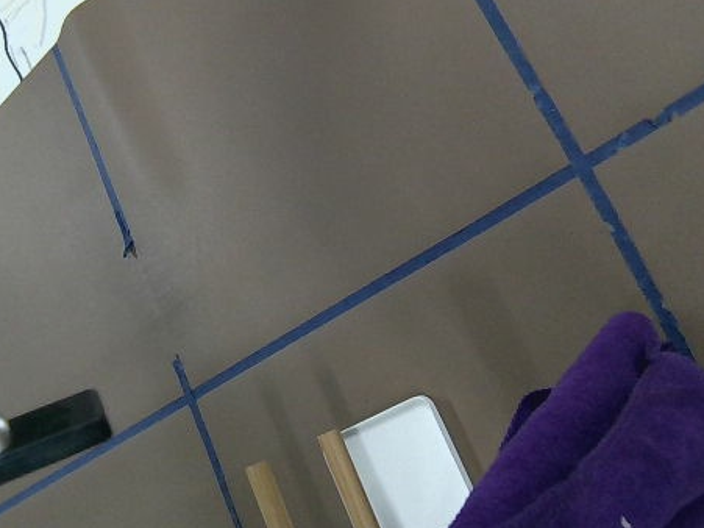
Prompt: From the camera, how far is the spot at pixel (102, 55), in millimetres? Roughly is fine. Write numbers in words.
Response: seven hundred twenty-four millimetres

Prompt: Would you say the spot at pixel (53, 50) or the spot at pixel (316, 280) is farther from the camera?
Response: the spot at pixel (53, 50)

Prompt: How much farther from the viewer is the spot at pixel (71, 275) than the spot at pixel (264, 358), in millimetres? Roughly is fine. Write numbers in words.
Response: one hundred thirty-five millimetres

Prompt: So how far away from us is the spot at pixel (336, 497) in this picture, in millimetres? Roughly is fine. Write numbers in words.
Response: five hundred eighty-six millimetres

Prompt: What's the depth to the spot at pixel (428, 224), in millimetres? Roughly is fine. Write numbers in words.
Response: five hundred thirty-seven millimetres

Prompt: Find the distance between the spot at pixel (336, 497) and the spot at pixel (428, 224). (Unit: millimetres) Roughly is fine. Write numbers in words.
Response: two hundred thirty-six millimetres

